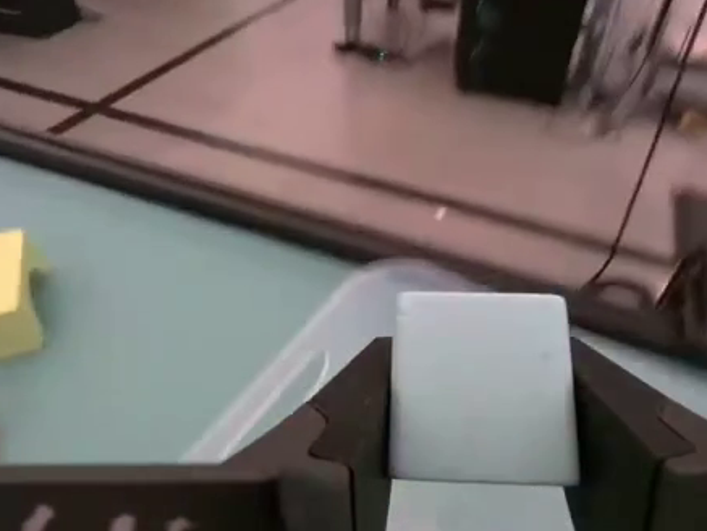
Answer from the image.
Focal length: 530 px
<question>What is the depth value of the spot at (421, 424)?</question>
<answer>9 centimetres</answer>
<question>How much farther than the spot at (588, 157) is the spot at (623, 16) from the camera?</question>
<answer>46 centimetres</answer>
<question>I wonder if the spot at (224, 144) is further away from the camera than the spot at (304, 254). Yes or no?</question>
<answer>yes</answer>
<question>When you look at this picture and think about how far things are from the camera, which would you say is nearer, the spot at (131, 80) or the spot at (706, 384)?</question>
<answer>the spot at (706, 384)</answer>
<question>From the spot at (224, 144), how far is the spot at (706, 384)?</question>
<answer>184 centimetres</answer>
<question>What is the direct line distance between the spot at (304, 254) and the spot at (421, 424)?</question>
<answer>23 centimetres</answer>
